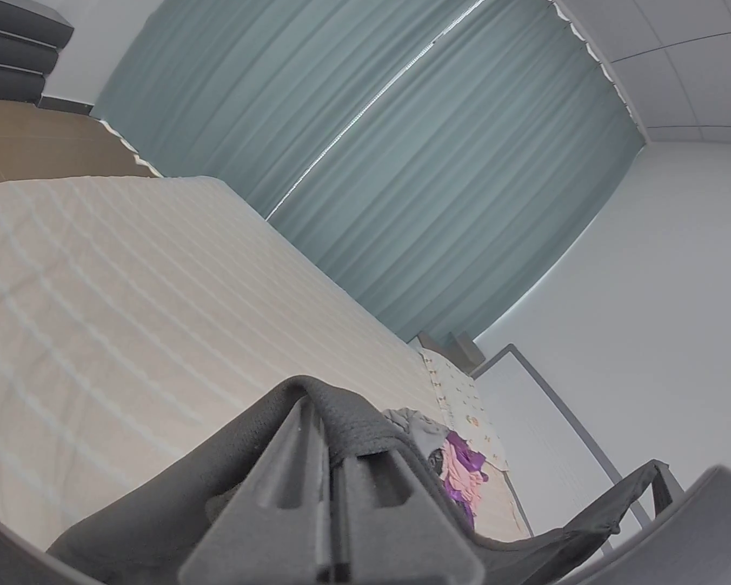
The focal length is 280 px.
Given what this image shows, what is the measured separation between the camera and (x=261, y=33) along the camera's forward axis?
1176mm

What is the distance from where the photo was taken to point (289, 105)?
137.9cm

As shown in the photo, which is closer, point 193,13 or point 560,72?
point 193,13

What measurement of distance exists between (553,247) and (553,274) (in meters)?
0.198

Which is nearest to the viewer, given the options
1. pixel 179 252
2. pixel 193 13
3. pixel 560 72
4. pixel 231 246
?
pixel 179 252

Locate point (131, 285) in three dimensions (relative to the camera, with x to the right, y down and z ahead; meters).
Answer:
(-0.467, -0.001, 0.449)

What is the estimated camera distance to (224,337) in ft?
1.927

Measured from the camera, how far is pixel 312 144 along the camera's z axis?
4.866 feet

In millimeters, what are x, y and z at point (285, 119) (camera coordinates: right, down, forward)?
(-456, -1016, 1412)

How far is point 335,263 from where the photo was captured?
1.788 metres

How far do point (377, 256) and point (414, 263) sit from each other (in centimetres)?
25.6

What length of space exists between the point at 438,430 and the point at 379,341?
0.608 m

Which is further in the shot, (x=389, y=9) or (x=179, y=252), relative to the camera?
(x=389, y=9)

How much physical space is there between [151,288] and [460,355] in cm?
191.5

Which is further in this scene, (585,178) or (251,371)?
(585,178)

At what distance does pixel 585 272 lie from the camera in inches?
63.70

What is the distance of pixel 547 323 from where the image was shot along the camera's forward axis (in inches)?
65.45

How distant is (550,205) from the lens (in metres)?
1.728

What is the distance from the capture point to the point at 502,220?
1751mm

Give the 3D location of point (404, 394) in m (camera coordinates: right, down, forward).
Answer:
(0.159, 0.413, 1.115)

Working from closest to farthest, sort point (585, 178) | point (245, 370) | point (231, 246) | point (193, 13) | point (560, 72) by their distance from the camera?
point (245, 370)
point (231, 246)
point (193, 13)
point (560, 72)
point (585, 178)

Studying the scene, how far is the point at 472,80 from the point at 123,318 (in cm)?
198.4

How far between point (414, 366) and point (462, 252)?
83.3cm
